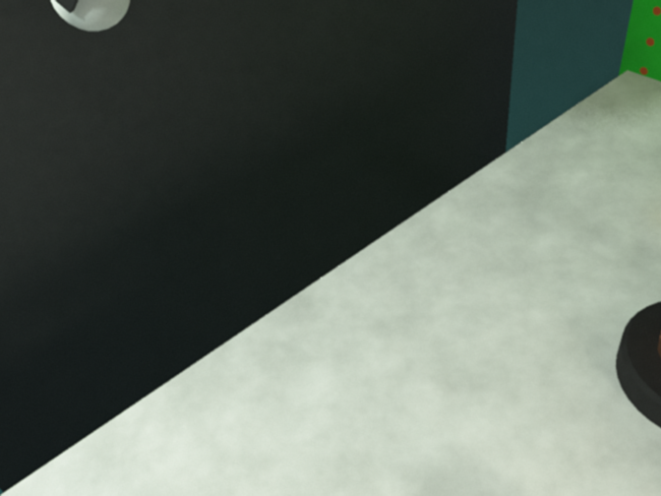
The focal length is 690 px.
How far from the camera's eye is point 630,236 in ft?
2.466

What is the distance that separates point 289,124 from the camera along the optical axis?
91.2 centimetres

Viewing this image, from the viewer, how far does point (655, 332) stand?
612mm

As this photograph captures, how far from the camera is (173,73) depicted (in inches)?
29.97

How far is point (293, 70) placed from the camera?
2.862ft

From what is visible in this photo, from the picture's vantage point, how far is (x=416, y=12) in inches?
38.16

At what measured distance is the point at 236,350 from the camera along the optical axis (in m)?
0.693

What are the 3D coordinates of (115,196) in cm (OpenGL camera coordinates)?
(-24.8, 6.0, -78.8)

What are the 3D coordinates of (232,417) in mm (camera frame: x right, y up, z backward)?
(-91, -157, -635)

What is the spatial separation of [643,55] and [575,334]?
0.507m

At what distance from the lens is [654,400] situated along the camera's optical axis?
0.567 metres

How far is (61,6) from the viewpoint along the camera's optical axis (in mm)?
478

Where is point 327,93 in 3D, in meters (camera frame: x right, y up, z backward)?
(-0.005, 0.210, -0.930)
